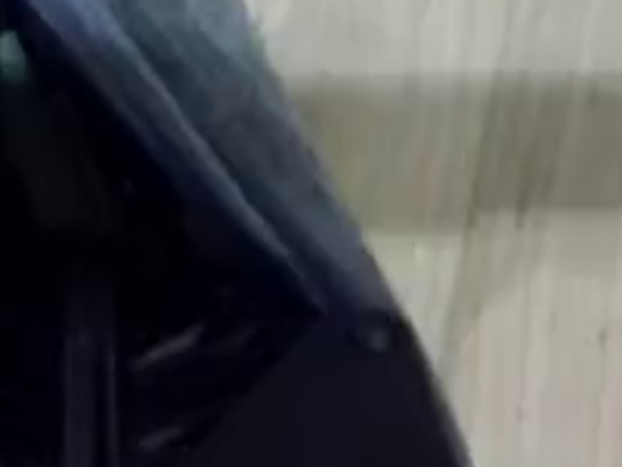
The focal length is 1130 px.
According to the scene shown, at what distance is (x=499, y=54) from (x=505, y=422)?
81 mm

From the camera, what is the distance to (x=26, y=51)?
6.85 inches

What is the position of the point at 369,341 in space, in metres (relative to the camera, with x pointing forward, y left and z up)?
(0.168, -0.008, -0.015)

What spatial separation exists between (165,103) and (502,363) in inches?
4.85

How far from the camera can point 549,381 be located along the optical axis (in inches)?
10.48

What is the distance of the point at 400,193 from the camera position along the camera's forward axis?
25.4 centimetres

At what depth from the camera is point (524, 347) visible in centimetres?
26.4

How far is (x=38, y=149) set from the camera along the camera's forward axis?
17.4 centimetres

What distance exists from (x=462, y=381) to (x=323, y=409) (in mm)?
113

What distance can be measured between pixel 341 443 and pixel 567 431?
0.130 meters

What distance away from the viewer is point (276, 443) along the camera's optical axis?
0.487 ft

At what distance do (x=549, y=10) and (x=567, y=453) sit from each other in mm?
97

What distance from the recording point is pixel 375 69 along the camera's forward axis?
0.818 ft

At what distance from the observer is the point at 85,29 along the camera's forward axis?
165 mm

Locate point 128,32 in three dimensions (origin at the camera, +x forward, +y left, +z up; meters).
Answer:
(0.167, 0.027, 0.030)

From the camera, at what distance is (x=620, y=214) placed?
0.862ft

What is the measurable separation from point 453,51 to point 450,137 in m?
0.019

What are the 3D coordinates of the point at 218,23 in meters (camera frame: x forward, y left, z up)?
(0.177, 0.015, 0.033)
